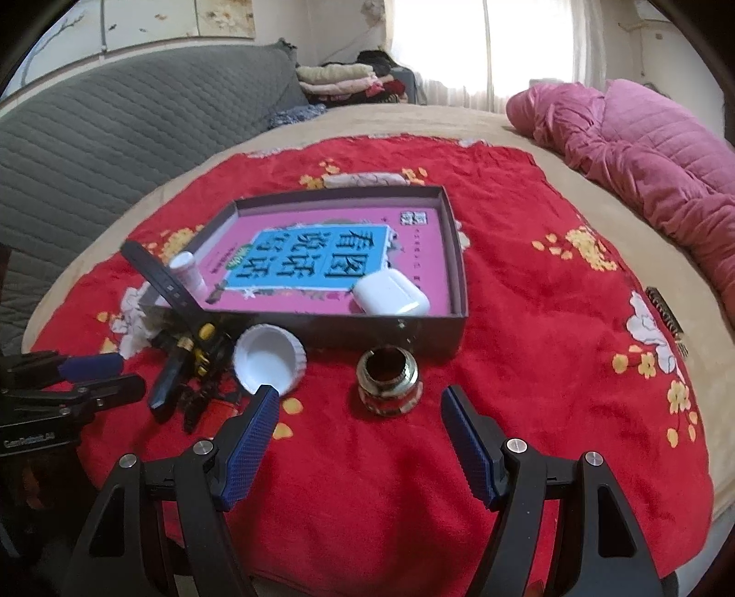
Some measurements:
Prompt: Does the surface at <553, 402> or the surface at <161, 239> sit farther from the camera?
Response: The surface at <161, 239> sits farther back.

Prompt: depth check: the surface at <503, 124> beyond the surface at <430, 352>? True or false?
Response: true

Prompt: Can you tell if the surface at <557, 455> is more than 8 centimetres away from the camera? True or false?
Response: true

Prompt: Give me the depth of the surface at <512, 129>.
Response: I'd say 83.6 centimetres.

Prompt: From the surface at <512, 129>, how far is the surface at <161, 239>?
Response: ~120.7 centimetres

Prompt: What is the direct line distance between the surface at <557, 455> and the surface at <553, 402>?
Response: Roughly 3.6 centimetres.

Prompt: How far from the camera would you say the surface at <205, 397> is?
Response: Estimated at 16.9 centimetres.

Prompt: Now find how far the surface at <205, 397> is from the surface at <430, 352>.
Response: Around 16.0 centimetres, point to point.

